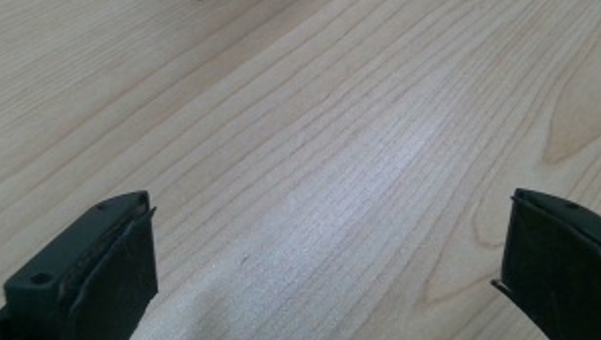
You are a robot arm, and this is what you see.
> What's the distance to the spot at pixel (x=472, y=3) from the camera position? No need to be exact.
As far as I can tell, the spot at pixel (x=472, y=3) is 20 cm from the camera.
> Need to know if the spot at pixel (x=338, y=108) is further from the camera than the spot at pixel (x=553, y=1). Return a boolean.
false
> Does the spot at pixel (x=278, y=280) sit beyond the 30 cm mark from the camera? Return a boolean.
false
> The spot at pixel (x=274, y=253) — depth? No need to be exact.
Measured from the camera, the spot at pixel (x=274, y=253) is 14 cm away.
> How far does the spot at pixel (x=69, y=304) sit from the spot at pixel (x=278, y=280)? No need to be exact.
A straight line from the spot at pixel (x=278, y=280) to the spot at pixel (x=69, y=304) would be 8 cm long.
